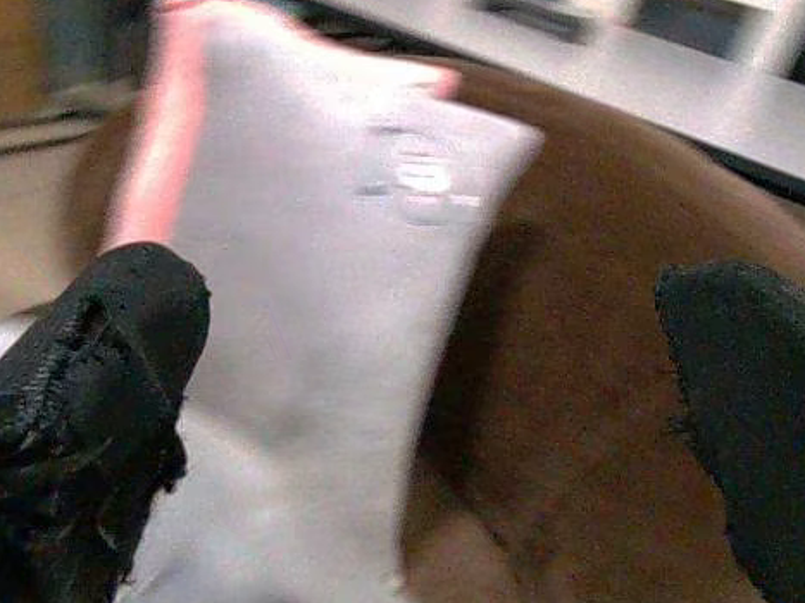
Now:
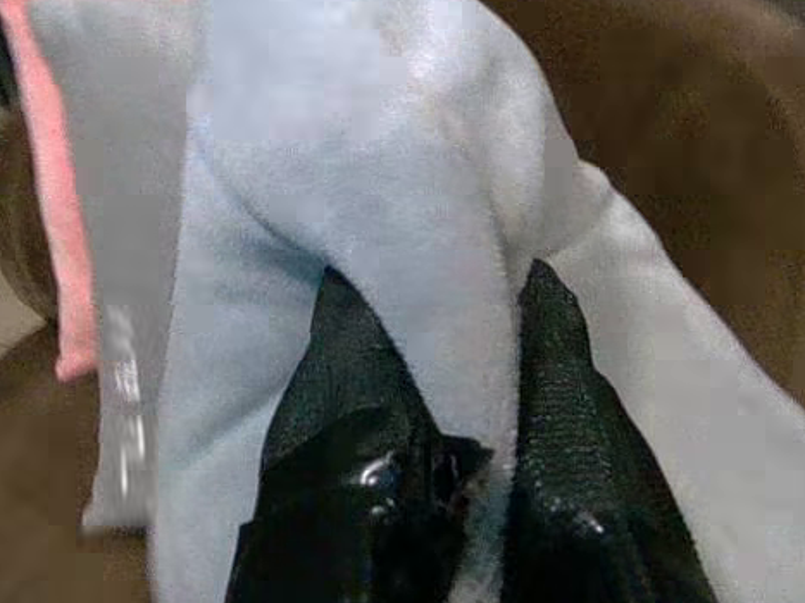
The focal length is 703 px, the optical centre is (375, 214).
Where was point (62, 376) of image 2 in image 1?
hidden
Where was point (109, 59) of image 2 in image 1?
[255, 92]
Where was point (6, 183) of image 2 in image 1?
[100, 156]
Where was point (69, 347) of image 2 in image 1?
hidden
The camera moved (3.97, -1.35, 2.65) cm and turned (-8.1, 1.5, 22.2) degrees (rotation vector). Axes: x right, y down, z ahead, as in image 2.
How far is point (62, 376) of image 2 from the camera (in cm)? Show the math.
In image 1: hidden, so can't triangulate
Depth by eye ≈ 69.1 cm
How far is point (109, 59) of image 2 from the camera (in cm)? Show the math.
In image 1: (255, 92)
Lens distortion: small
Without the rotation = (255, 92) rotated by (8.1, -1.5, -22.2) degrees = (174, 49)
Disparity in x = 174 - 109 = 65 px
Pixels from centre = 174 - 375 = -201 px
Depth = (focal length * move right - pixels from centre * move ahead) / disparity = (703 * 3.97 - (-201) * 2.65) / 65 = (2790.91 - (-532.65)) / 65 = 3323.56 / 65 = 51.1 cm
